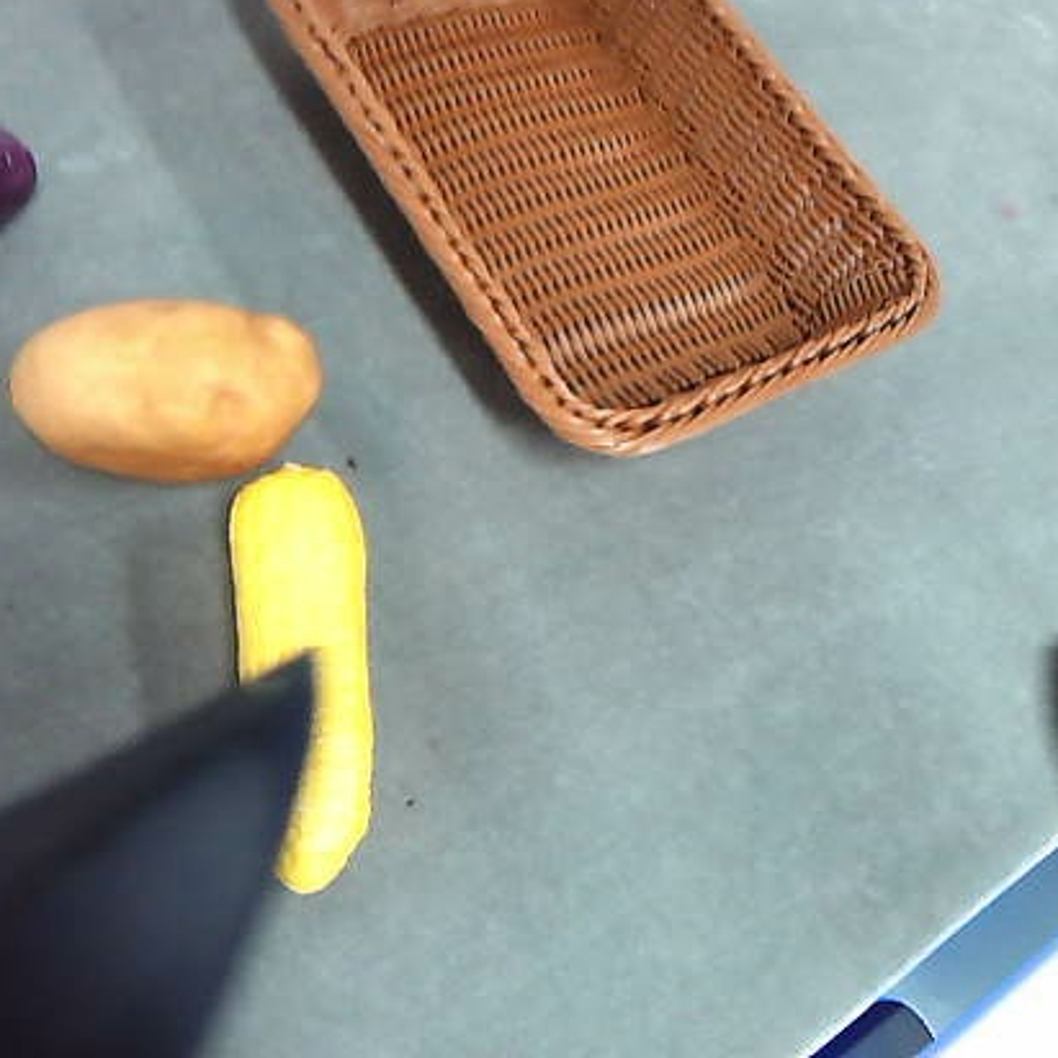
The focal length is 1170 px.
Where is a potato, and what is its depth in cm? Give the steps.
Position in the image: (171, 389)
Edge pixels: (166, 302), (166, 480)
Apparent size = 480 - 302 = 178 px
Real size: about 5.9 cm
Distance from the camera = focal length * real size / apparent size = 1170 * 5.9 / 178 = 38.8 cm
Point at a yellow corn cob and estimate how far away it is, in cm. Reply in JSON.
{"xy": [297, 529], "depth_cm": 37.6}
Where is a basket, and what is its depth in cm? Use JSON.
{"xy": [639, 209], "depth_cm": 54.0}
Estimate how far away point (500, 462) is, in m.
0.458
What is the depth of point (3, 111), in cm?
47.3
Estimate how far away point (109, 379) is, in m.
0.367
